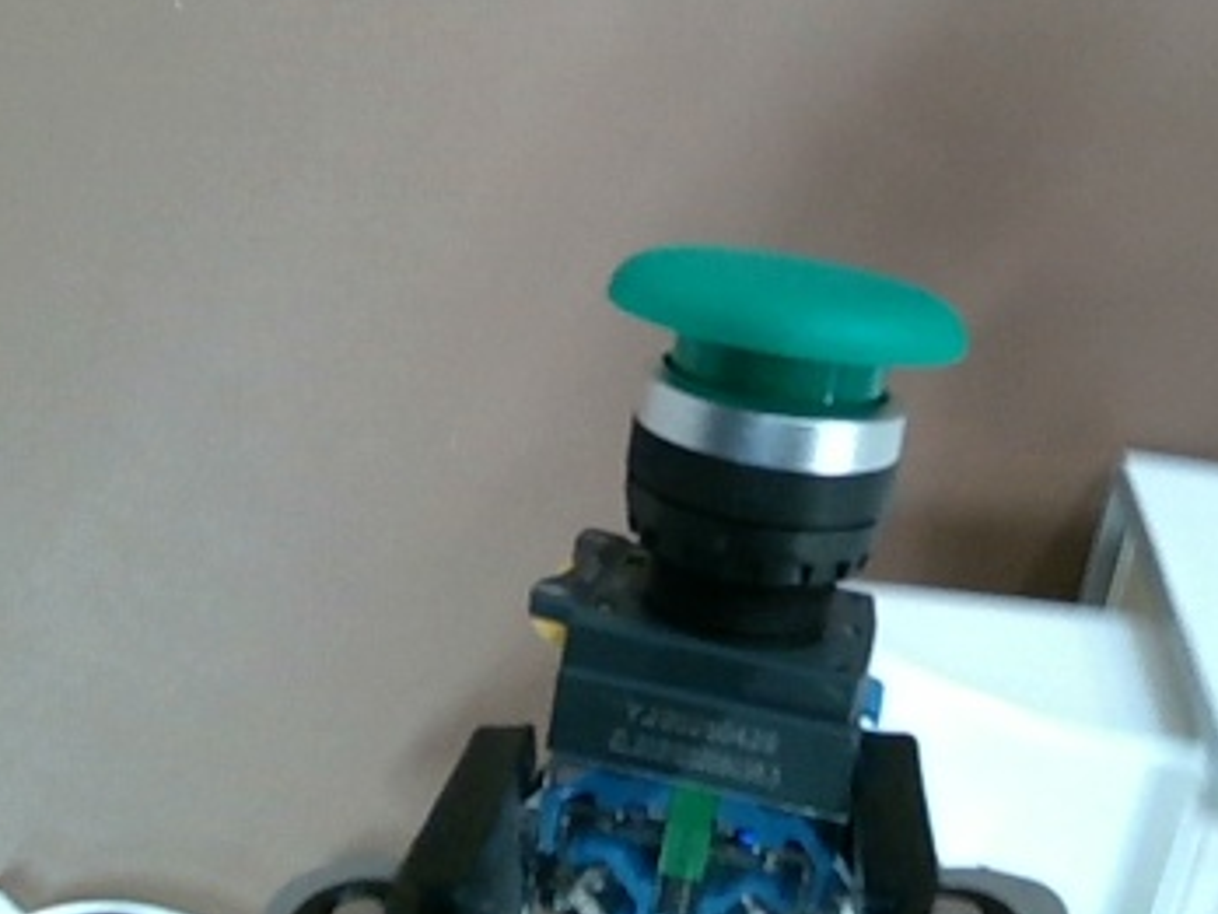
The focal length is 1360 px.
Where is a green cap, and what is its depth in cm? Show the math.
Pixel: (792, 334)
Opposite edges: (621, 306), (952, 362)
Span in pixels = sqrt((952 - 621)^2 + (362 - 306)^2) = 336 px
Physical span ≈ 3.6 cm
Distance from the camera = focal length * physical span / span in pixels = 1360 * 3.6 / 336 = 14.6 cm
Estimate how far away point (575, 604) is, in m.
0.143
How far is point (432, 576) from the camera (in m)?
0.495
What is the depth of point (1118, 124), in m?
0.414
